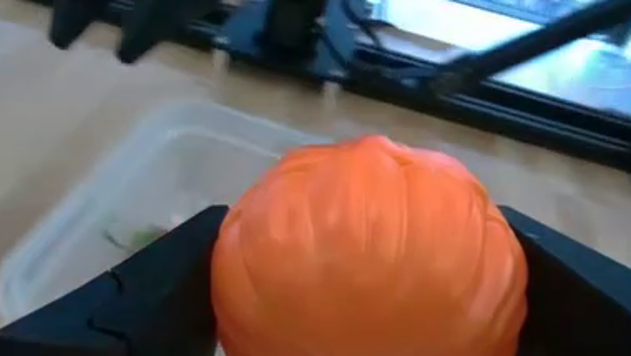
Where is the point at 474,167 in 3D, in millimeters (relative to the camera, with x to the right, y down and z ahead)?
(139, -10, 475)

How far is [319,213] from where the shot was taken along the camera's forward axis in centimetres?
8.5

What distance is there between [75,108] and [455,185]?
38.7cm

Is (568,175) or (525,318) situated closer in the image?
(525,318)

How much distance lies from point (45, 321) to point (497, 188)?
1.434ft

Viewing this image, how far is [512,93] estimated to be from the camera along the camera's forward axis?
1.799 ft

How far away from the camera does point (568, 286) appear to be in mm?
78

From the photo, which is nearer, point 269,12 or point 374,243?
point 374,243

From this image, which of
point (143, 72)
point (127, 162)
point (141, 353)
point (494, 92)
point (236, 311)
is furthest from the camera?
point (494, 92)

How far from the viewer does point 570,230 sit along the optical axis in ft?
1.444

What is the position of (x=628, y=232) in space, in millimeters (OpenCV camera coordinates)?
(264, 45, 457)

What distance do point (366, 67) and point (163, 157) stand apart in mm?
254

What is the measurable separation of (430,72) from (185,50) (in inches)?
9.36

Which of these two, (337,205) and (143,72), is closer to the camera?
(337,205)

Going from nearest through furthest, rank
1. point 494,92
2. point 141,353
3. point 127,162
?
point 141,353
point 127,162
point 494,92

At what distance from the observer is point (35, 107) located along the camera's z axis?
1.319 ft

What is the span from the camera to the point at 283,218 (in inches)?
3.39

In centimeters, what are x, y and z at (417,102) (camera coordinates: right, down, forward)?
(9.9, -7.4, 51.8)

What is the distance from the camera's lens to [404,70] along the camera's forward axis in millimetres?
513

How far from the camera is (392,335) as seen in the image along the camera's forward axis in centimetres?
8.2

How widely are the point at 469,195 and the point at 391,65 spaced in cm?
46.1

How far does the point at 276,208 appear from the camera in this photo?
0.088 meters

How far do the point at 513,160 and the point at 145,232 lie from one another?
34.2 cm
